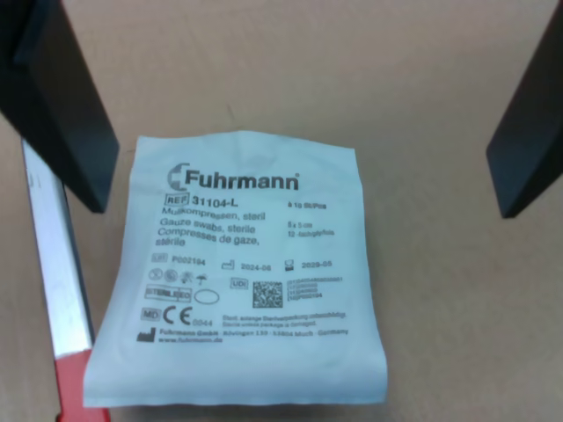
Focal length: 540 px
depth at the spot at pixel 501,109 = 24 cm
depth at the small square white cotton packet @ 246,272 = 15 cm
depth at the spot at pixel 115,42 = 25 cm
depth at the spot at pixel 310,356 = 13 cm
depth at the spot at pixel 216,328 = 14 cm
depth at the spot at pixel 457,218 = 21 cm
